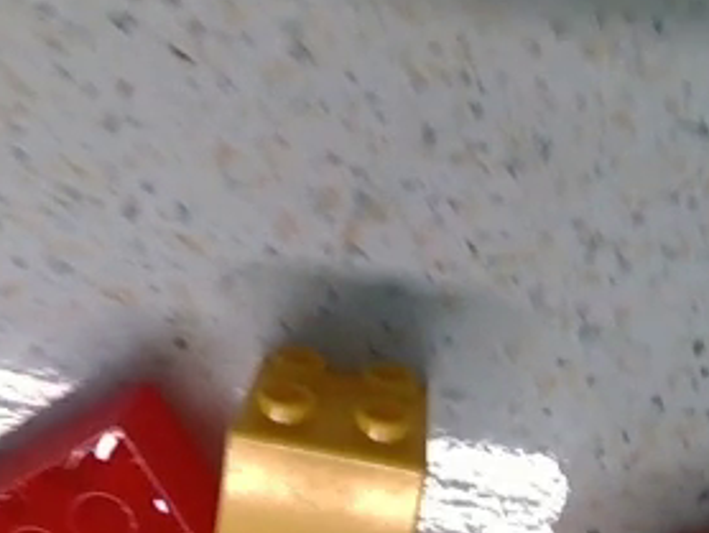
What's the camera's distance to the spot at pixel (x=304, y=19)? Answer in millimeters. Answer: 170 millimeters.
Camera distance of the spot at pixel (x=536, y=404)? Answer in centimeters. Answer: 18.7 centimeters.
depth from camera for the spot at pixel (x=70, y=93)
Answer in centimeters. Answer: 17.7 centimeters.
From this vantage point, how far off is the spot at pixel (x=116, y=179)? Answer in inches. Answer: 7.1 inches.
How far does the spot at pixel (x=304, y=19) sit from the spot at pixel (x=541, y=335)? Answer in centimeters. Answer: 6.9 centimeters.
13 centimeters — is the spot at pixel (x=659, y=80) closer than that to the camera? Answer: No.
